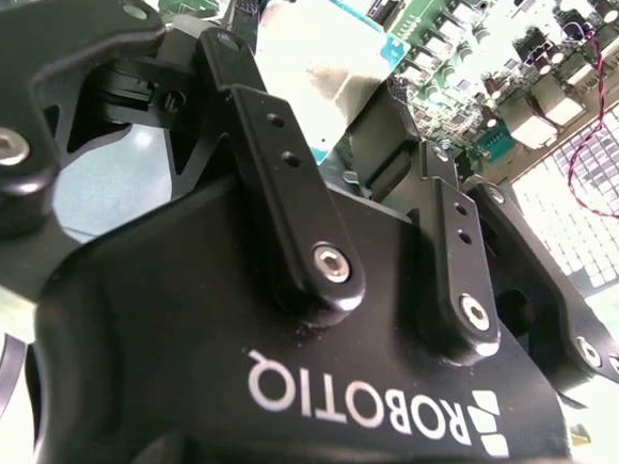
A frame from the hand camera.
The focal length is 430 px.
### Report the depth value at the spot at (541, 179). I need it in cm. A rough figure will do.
26 cm.

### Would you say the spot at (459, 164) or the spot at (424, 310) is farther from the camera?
The spot at (459, 164).

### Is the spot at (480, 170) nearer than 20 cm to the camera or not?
No.

